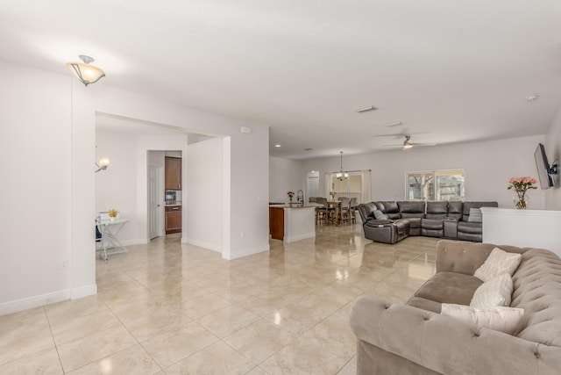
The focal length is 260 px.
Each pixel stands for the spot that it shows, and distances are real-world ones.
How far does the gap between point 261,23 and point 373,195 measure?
29.8 ft

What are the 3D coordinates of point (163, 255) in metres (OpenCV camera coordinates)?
(-2.46, 1.42, 5.44)

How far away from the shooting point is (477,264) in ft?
9.53

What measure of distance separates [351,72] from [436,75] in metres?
1.09

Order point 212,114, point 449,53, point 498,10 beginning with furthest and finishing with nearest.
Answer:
1. point 212,114
2. point 449,53
3. point 498,10

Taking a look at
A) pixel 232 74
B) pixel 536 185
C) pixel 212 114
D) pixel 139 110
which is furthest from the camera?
pixel 536 185

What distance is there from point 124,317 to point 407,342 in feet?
9.28

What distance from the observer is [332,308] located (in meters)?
3.00

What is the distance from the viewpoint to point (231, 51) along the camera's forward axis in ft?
8.77

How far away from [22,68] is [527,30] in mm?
5243

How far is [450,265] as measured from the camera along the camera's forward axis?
3.08m

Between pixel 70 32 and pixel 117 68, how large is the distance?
0.69 m

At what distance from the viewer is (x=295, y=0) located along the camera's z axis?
1.96 meters

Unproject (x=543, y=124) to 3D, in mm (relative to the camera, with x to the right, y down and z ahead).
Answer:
(5746, -1377, 5648)

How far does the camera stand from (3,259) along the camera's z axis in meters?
2.90

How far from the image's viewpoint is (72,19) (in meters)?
2.19

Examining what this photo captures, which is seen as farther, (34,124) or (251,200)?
(251,200)

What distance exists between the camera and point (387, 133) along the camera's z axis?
6.59 meters

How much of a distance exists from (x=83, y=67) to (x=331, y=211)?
8859 millimetres

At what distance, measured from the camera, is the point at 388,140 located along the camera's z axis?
7547mm

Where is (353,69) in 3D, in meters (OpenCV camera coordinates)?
(0.87, -1.40, 3.09)

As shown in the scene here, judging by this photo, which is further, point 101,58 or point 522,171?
point 522,171

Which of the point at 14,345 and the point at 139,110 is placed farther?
the point at 139,110
